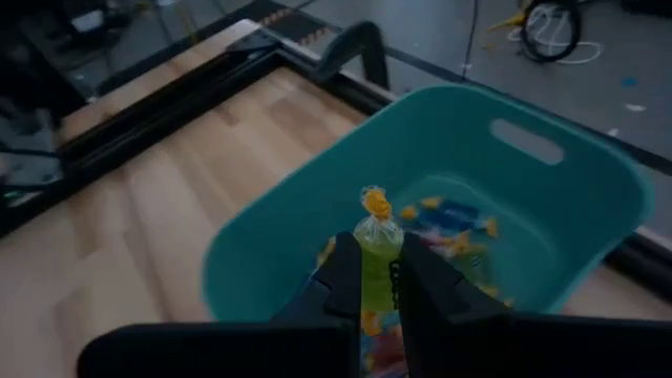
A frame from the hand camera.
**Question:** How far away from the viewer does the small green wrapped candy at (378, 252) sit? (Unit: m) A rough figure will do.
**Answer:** Roughly 0.10m

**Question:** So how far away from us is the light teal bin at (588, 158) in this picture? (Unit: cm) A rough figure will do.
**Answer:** Roughly 18cm

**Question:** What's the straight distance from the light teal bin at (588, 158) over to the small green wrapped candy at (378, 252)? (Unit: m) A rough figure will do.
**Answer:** Roughly 0.15m

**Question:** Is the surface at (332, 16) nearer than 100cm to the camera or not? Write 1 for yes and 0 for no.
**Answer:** 0

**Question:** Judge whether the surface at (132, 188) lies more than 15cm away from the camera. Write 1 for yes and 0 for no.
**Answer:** 1

